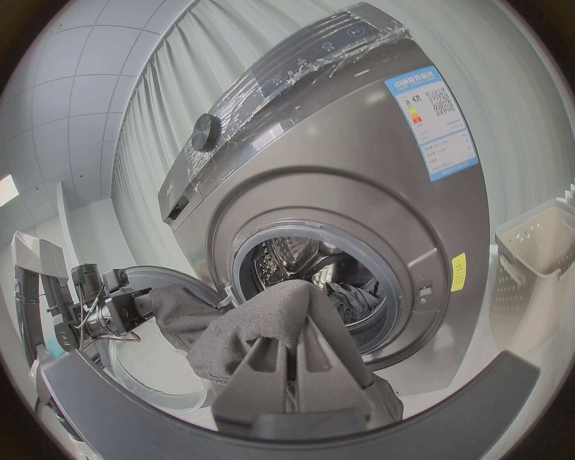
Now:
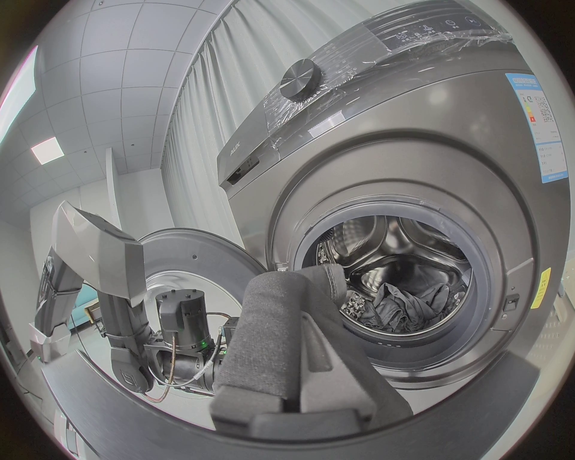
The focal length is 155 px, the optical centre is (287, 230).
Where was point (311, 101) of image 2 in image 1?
[214, 151]
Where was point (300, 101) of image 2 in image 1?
[207, 152]
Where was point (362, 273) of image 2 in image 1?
[312, 274]
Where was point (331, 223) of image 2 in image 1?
[249, 246]
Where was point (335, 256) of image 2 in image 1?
[284, 264]
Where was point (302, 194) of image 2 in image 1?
[224, 226]
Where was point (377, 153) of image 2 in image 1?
[267, 189]
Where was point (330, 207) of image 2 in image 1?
[246, 234]
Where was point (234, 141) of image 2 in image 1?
[168, 182]
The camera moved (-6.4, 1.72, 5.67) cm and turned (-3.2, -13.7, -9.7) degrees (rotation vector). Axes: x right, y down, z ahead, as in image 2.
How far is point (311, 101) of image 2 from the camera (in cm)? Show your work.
In image 1: (214, 151)
Lens distortion: too large to triangulate
Estimated depth ≈ 15.2 cm
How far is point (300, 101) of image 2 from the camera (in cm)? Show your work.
In image 1: (207, 152)
Lens distortion: too large to triangulate
Estimated depth ≈ 16.1 cm
